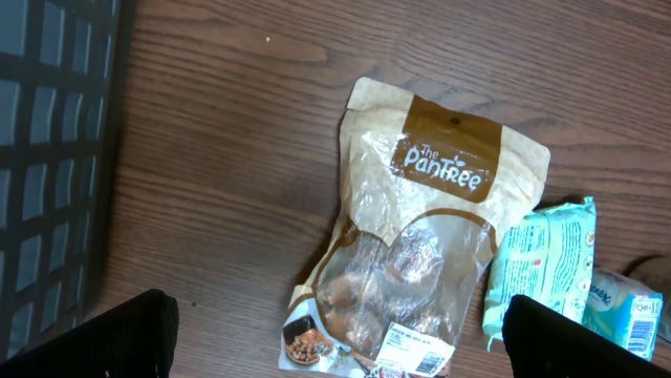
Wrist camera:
### Sorting by position in the frame with the highest in the image listed first, which of the teal packet seen at [543, 257] or the tan-and-brown snack pouch comes first?
(A) the teal packet (B) the tan-and-brown snack pouch
B

### If the robot collected items in top-down order as shown in the photo, which of the teal packet seen at [543, 257] or the tan-and-brown snack pouch would be collected earlier?
(A) the tan-and-brown snack pouch (B) the teal packet
A

